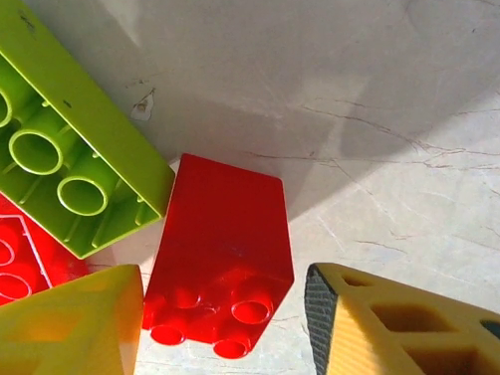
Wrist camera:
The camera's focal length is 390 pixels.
Input: If y grows downward from the top of the photo, does the lime-green lego at (34, 121) have a smaller y than the red lego at (221, 231)?
Output: Yes.
Input: Which way, right or left, should the view swing so the shot moves off the lime-green lego at (34, 121) and onto the red lego at (221, 231)?
Output: Right.
Input: If I put my fingers on the left side of the red lego at (221, 231), from the camera's view, are they between the red lego at (221, 231) and the lime-green lego at (34, 121)?
Output: Yes.
